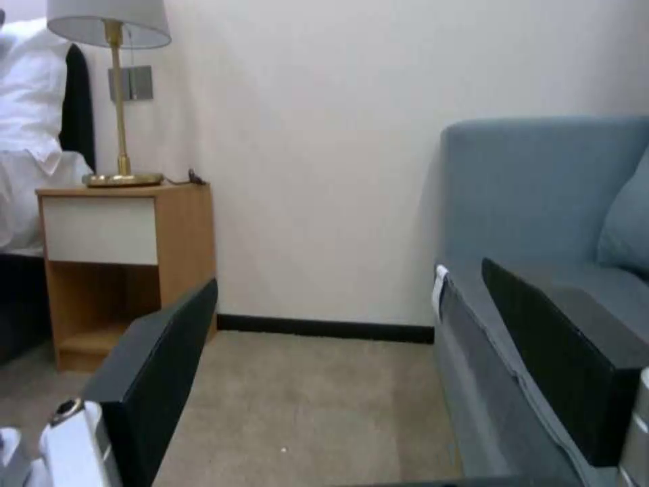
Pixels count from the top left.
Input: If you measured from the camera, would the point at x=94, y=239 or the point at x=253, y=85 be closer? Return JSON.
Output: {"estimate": "point at x=94, y=239"}
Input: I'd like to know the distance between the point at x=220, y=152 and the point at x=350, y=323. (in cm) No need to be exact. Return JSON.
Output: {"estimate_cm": 68}
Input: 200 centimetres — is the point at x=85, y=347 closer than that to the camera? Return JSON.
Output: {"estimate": true}
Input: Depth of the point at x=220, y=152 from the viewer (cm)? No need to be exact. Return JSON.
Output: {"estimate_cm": 123}
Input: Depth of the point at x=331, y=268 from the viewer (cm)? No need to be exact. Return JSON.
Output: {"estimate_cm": 122}
